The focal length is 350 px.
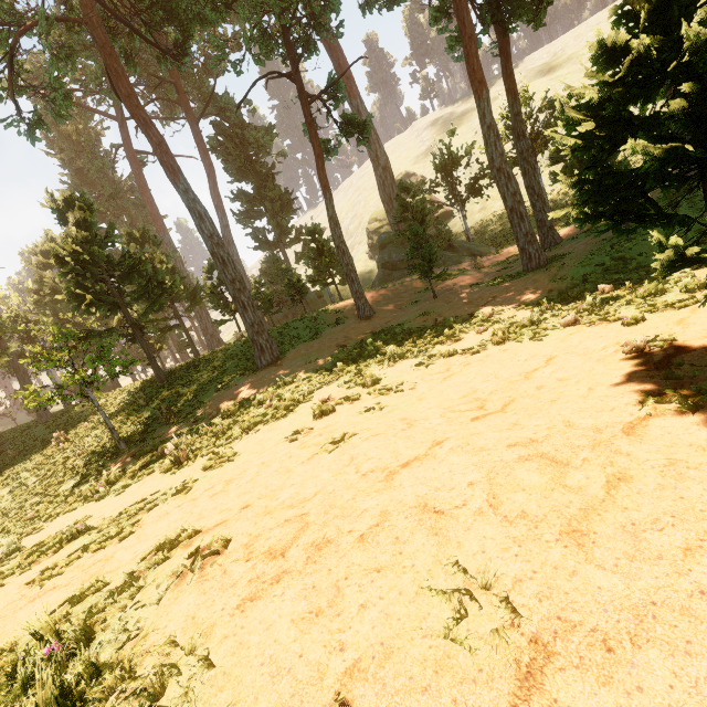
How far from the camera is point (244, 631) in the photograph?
120 inches

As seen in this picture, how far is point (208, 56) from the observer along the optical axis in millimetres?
34750

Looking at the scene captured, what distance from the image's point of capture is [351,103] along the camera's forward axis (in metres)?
28.4

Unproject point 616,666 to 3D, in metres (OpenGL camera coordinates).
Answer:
(1.59, -1.89, -2.13)

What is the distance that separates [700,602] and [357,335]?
1441cm

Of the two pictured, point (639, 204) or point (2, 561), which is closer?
point (639, 204)

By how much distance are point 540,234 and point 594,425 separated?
1776 cm

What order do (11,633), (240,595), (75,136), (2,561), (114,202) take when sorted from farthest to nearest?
(75,136)
(114,202)
(2,561)
(11,633)
(240,595)

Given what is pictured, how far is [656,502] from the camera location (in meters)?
3.12

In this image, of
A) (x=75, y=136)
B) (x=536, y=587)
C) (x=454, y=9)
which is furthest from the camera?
(x=75, y=136)

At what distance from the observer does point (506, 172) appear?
15.2m

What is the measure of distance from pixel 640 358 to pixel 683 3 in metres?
4.76

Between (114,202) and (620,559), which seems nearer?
(620,559)

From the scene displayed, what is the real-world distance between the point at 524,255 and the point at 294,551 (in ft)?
52.4

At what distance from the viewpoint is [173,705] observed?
2605mm

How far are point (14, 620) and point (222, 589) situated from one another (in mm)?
3986

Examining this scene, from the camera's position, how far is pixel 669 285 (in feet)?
31.7

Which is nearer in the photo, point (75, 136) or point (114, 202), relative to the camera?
point (114, 202)

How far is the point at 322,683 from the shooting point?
8.01 feet

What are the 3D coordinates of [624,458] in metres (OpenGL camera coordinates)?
(2.88, -1.12, -3.75)

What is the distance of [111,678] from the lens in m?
3.04

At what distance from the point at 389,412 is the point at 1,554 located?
9.75m

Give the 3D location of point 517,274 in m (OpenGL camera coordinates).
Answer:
(7.58, 3.65, -16.33)
